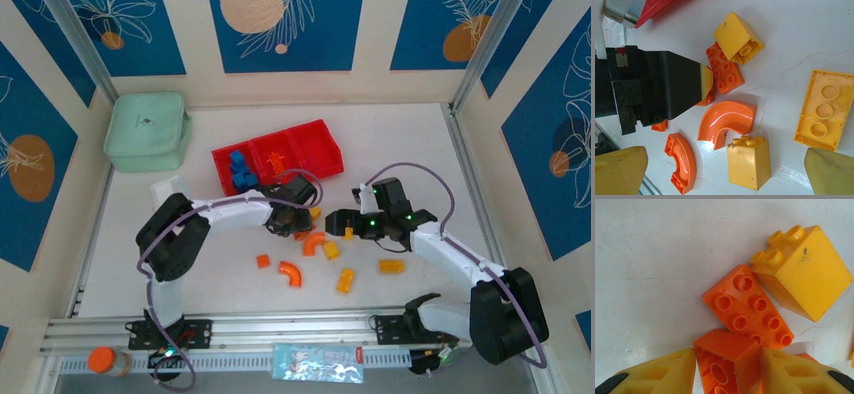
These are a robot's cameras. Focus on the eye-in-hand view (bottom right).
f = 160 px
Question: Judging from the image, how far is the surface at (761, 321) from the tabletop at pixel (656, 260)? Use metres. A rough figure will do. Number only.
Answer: 0.07

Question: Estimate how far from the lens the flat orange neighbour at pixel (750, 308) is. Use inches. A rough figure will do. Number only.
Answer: 4

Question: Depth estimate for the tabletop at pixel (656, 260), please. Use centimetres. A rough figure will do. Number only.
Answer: 9

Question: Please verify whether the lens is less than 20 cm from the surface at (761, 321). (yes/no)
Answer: Yes

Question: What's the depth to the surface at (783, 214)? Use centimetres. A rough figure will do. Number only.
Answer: 10

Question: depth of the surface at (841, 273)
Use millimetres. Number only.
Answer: 81

